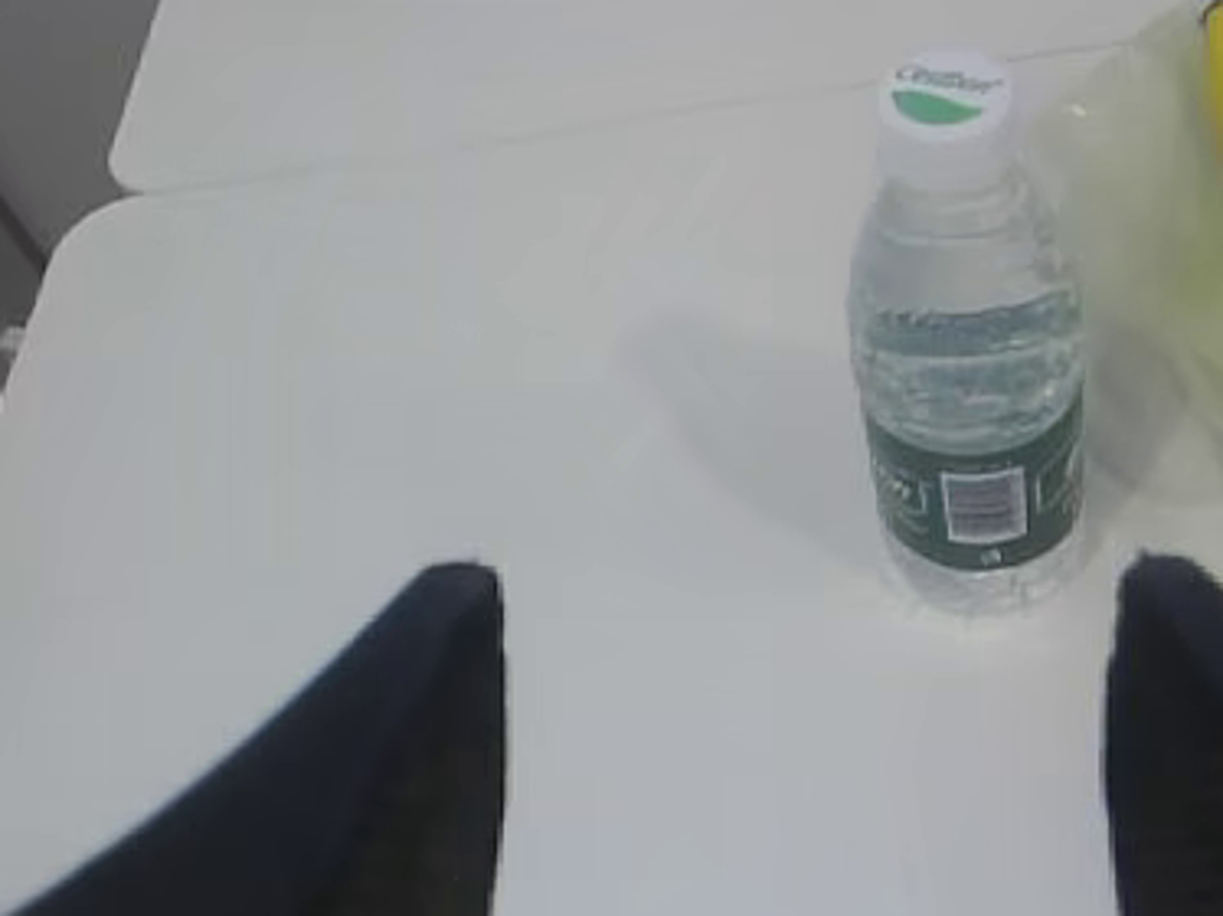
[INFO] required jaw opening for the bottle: 5.6 cm
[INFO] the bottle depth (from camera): 38.0 cm
